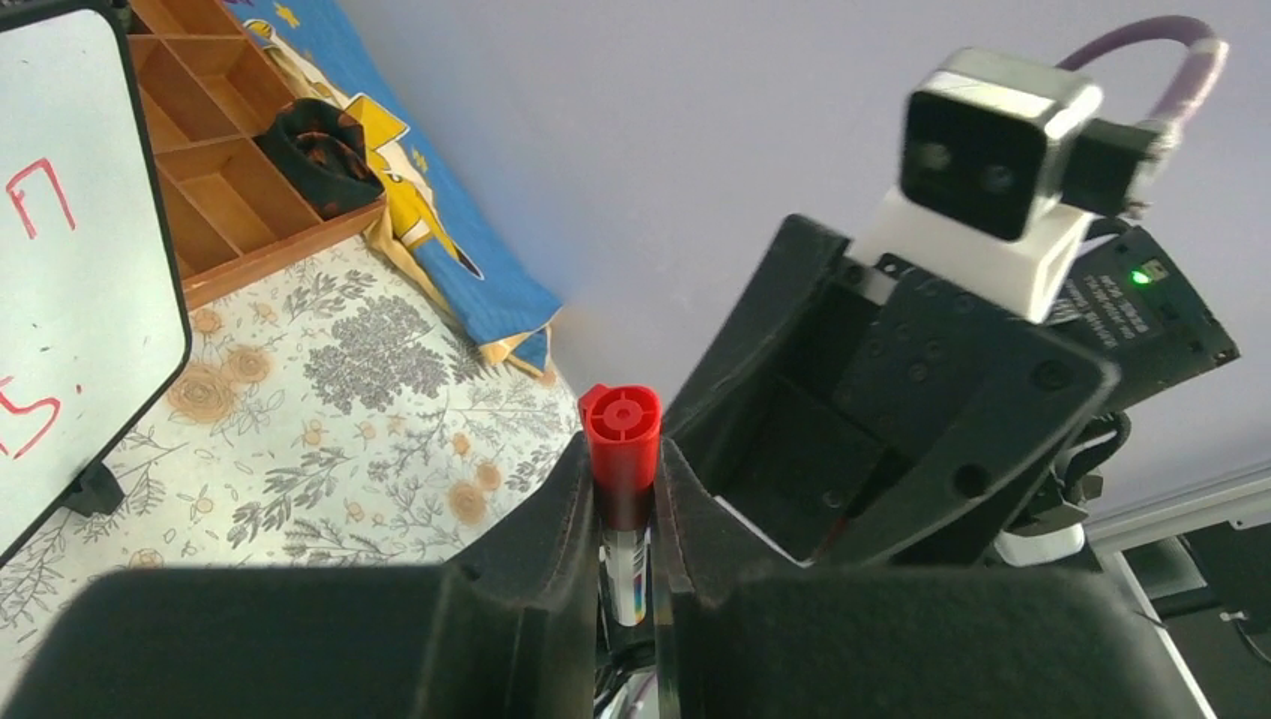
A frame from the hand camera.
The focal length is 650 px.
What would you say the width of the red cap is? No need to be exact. 1 cm
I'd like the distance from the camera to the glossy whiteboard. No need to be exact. 30 cm
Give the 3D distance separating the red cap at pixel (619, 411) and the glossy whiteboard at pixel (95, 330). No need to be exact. 33 cm
